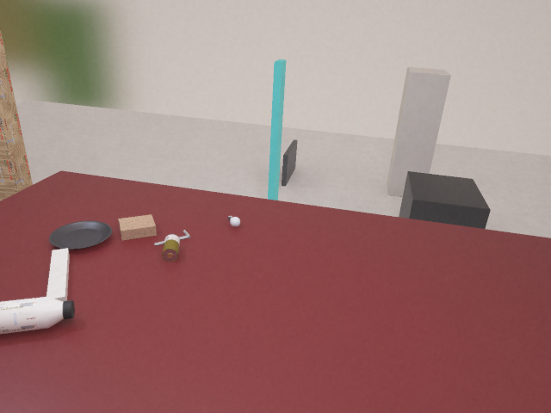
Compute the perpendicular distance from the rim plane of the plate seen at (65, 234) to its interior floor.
Roughly 1 cm.

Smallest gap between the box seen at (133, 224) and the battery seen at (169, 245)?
Roughly 6 cm.

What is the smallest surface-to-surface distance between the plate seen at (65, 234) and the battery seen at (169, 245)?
Roughly 13 cm.

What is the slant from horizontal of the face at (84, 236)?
Roughly 0°.

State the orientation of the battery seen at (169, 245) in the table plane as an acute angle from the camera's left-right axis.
Roughly 82°.

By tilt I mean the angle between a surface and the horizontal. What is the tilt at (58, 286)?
Roughly 0°.

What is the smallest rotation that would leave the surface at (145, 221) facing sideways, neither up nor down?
Roughly 90°.

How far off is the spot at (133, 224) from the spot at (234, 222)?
Roughly 24 cm.

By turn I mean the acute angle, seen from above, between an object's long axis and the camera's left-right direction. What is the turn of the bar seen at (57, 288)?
Roughly 68°.

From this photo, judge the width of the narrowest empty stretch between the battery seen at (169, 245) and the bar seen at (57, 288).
Roughly 18 cm.

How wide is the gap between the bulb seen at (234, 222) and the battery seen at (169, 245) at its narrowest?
Roughly 15 cm.

